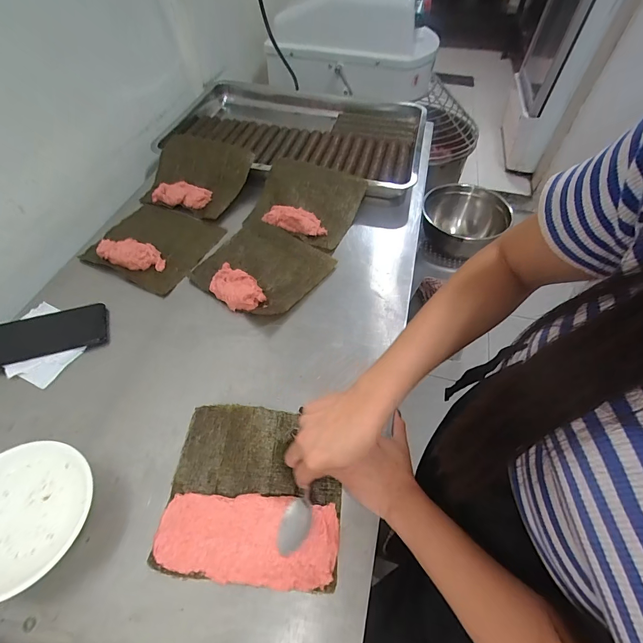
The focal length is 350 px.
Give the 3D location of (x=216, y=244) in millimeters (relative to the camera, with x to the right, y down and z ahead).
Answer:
(-198, -145, 667)

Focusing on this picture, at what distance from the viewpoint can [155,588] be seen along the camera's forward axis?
14.06 inches

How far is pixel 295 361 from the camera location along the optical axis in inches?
20.53

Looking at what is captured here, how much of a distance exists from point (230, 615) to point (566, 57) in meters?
2.162

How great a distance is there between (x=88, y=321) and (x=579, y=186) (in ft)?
2.078

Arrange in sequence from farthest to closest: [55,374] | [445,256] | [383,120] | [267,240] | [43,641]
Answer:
[445,256] > [383,120] > [267,240] > [55,374] > [43,641]

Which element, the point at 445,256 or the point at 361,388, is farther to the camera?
the point at 445,256

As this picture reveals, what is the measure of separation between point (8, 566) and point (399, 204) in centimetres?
78.8

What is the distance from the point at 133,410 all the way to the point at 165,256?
29.8 centimetres

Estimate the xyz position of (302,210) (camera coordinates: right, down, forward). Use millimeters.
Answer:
(-37, -215, 689)

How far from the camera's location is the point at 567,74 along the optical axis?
5.093 feet

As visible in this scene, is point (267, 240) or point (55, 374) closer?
point (55, 374)

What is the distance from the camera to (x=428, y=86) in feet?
3.567

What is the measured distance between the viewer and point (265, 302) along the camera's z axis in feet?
1.908

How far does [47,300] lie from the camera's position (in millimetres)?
574

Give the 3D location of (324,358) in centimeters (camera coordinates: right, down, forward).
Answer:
(0.5, 5.6, 52.7)

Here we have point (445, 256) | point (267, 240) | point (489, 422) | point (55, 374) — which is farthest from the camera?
point (445, 256)

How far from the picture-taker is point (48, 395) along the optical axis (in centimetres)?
48.3

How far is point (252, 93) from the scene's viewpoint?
3.246 ft

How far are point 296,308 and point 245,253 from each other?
0.167 meters

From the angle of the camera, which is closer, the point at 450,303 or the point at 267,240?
the point at 450,303

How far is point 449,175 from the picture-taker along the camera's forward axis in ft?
4.232

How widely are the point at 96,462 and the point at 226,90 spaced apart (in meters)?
0.983
